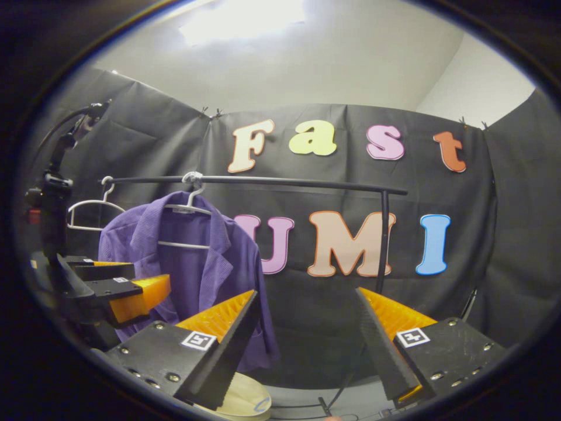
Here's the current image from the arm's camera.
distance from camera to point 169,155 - 86 centimetres
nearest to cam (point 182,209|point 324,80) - point 182,209
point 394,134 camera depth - 72 centimetres
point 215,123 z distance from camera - 114 centimetres
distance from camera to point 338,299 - 68 centimetres
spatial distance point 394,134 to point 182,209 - 95 centimetres
